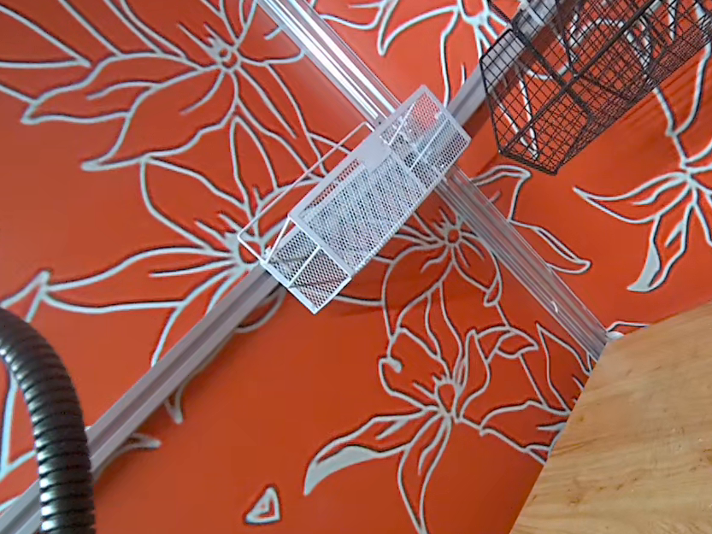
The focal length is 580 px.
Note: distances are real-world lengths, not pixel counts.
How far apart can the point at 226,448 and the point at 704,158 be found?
616 millimetres

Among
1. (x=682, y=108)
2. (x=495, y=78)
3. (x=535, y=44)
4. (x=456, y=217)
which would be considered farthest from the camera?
(x=456, y=217)

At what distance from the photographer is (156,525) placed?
0.633 meters

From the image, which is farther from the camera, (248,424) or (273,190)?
(273,190)

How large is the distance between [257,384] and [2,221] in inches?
11.12

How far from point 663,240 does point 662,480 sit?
320 millimetres

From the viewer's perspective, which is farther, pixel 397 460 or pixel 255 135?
pixel 255 135

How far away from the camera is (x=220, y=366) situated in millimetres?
706

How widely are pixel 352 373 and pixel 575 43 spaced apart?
1.469 ft

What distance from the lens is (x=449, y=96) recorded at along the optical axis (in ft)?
2.608

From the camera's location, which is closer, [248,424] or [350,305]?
[248,424]

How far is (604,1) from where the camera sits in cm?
56.2

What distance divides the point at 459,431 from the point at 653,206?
38.0cm

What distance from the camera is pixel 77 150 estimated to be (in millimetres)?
745

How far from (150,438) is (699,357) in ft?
1.990

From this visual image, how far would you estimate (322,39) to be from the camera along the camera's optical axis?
876 mm

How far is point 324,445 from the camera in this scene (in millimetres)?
705

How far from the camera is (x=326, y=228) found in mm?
638

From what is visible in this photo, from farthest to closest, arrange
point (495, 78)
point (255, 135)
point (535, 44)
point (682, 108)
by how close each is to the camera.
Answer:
point (255, 135)
point (495, 78)
point (535, 44)
point (682, 108)

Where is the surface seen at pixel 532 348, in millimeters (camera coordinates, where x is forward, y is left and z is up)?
(845, -268, -116)

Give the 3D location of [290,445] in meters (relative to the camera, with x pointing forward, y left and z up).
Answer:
(0.696, 0.072, -0.197)

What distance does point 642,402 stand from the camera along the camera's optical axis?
2.061 ft

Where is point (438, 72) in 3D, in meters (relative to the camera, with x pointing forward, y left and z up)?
(0.784, -0.114, 0.236)
